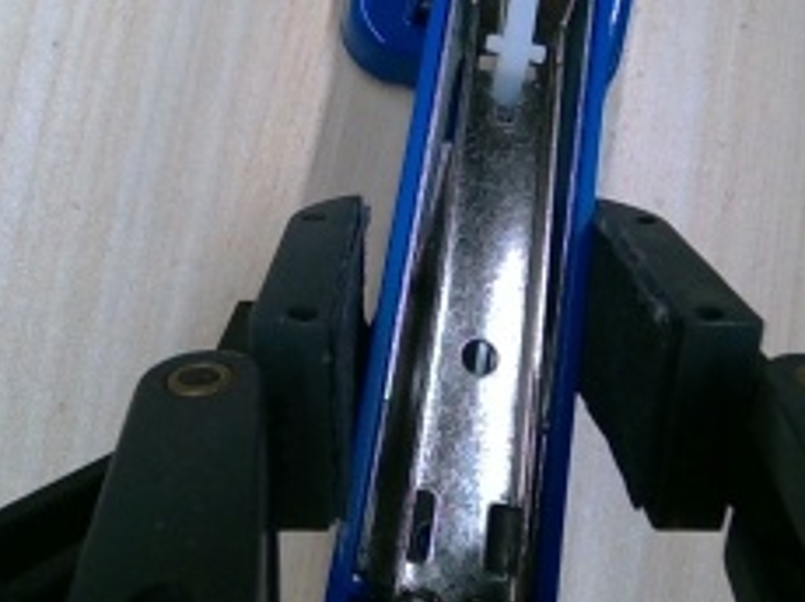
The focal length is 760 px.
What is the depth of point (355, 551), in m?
0.081
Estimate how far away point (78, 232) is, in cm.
12.5
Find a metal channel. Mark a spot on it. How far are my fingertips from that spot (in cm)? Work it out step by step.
Where the fingertips would meet: pixel (488, 276), depth ≈ 11.2 cm
Metal channel: pixel (453, 491), depth ≈ 8.4 cm
Ahead = object depth - fingertip depth = 8.4 - 11.2 = -2.8 cm
Right of the fingertips ≈ -0.6 cm
Down from the fingertips ≈ 2.3 cm
Distance = √(ahead² + right² + down²) = √((-2.8)² + (-0.6)² + 2.3²) = 3.7 cm
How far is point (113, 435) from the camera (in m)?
0.121
